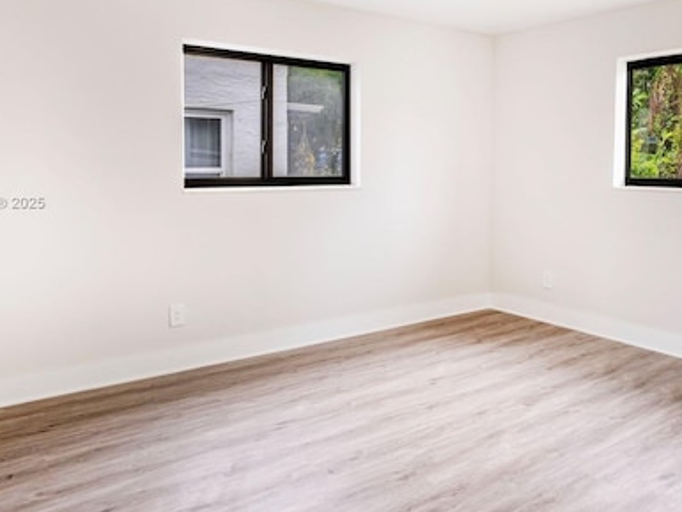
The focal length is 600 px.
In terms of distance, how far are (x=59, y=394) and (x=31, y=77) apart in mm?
1682

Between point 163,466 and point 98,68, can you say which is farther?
point 98,68

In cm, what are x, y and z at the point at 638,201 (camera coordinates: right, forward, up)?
(208, 403, 38)

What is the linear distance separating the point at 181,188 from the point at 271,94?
3.03ft

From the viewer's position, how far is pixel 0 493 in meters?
2.47

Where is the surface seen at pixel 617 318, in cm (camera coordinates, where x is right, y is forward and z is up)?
(200, 425, -44)

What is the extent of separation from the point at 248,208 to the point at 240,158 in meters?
0.35

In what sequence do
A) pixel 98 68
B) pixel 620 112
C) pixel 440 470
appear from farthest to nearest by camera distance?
pixel 620 112 → pixel 98 68 → pixel 440 470

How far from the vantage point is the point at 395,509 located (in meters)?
2.27

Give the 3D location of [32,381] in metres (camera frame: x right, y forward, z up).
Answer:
(-1.61, 3.36, -0.65)

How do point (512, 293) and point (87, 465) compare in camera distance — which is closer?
point (87, 465)

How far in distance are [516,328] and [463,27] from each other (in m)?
2.42

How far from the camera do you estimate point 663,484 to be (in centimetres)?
238

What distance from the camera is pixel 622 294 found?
420 cm

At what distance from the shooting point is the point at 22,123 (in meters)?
3.18

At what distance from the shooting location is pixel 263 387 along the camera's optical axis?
349cm

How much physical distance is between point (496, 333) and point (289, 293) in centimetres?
157

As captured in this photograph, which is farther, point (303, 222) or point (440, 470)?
point (303, 222)

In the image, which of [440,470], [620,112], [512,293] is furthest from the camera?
[512,293]

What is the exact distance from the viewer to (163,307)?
3698 millimetres

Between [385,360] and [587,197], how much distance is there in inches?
76.8

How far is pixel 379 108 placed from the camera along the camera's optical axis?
4.39 metres

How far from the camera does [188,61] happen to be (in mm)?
3752
